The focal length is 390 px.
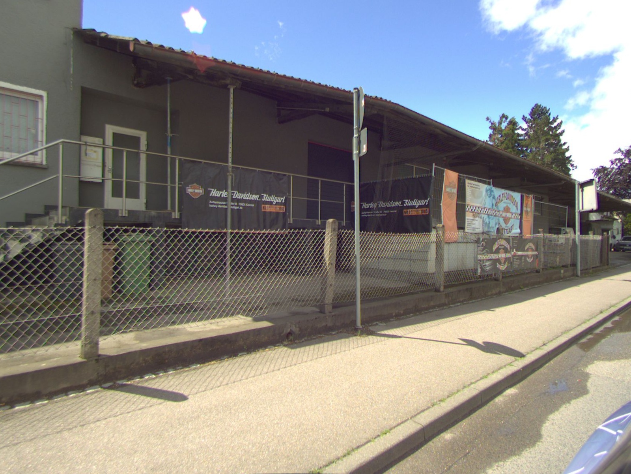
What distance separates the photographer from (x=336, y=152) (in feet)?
45.2

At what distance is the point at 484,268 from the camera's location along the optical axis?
875cm

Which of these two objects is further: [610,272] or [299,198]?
[610,272]

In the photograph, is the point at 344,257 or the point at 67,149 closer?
the point at 67,149

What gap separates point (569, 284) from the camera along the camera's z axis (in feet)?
37.4

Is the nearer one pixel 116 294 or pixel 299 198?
pixel 116 294

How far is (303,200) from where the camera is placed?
12.2 meters

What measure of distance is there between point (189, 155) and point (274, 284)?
3838 mm

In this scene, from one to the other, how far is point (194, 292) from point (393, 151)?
35.0 feet

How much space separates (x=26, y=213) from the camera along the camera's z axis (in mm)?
7171

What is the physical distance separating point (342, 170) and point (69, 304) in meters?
9.94

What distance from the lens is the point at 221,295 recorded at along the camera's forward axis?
7.06 metres

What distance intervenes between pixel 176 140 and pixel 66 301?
476cm

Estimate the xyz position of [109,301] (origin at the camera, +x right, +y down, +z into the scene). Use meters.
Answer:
(-3.35, 1.01, 6.21)

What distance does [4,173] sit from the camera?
22.8 feet

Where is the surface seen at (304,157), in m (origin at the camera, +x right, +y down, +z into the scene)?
(-0.36, -2.39, 12.17)

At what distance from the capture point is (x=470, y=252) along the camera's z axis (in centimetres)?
1095

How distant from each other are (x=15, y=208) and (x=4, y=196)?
0.87ft

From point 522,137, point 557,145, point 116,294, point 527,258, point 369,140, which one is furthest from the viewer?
point 522,137

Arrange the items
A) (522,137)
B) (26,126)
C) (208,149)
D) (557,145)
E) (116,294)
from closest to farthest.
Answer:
(116,294)
(26,126)
(208,149)
(557,145)
(522,137)

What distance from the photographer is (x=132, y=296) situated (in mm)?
6621

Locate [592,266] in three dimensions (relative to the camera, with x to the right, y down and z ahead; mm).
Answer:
(11033, 1135, 16220)

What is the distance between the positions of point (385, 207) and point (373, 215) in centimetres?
39
